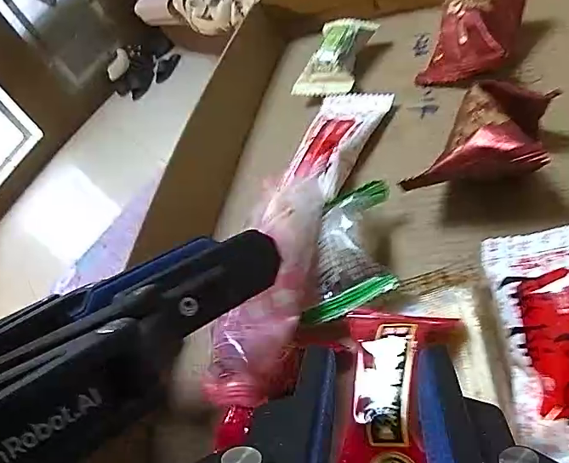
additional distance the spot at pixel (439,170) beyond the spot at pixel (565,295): 51 mm
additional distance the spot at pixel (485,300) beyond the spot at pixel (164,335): 36 mm
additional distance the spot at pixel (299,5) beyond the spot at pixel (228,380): 150 mm
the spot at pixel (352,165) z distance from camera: 226 mm
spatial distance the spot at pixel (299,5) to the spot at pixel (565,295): 256 mm
